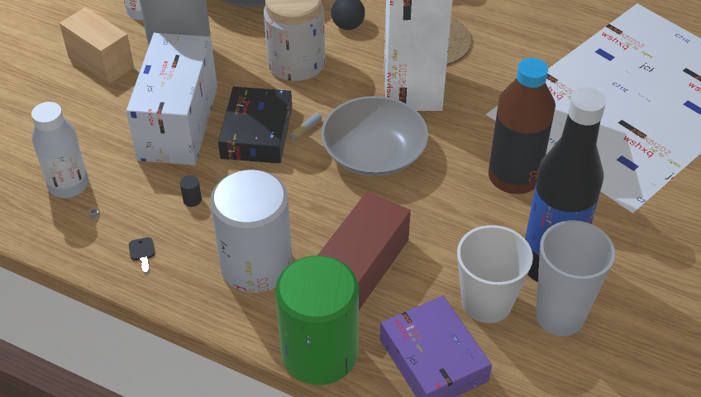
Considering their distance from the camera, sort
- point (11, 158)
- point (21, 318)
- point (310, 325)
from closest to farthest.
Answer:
1. point (310, 325)
2. point (11, 158)
3. point (21, 318)

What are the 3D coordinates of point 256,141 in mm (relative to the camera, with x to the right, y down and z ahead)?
(-104, -63, 1156)

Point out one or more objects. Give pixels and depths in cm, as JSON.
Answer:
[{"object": "bottle", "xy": [569, 173], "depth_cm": 94.7}, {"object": "box", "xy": [173, 98], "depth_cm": 112.7}]

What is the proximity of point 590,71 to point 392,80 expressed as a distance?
259mm

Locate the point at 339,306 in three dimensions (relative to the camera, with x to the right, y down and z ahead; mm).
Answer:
(-10, 94, 910)

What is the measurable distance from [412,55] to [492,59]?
16.3cm

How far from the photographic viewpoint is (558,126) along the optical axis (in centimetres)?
121.0

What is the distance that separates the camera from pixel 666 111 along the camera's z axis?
122.7cm

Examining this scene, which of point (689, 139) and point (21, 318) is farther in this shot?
point (21, 318)

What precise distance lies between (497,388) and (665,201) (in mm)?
309

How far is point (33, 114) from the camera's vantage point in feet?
3.508

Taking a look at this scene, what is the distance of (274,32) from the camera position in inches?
47.50

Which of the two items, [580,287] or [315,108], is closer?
[580,287]

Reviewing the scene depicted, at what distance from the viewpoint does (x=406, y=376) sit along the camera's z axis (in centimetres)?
98.1

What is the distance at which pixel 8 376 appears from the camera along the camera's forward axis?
2.309 ft

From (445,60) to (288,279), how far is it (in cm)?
36.6

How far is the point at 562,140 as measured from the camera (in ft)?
3.087

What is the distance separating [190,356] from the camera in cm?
205.2
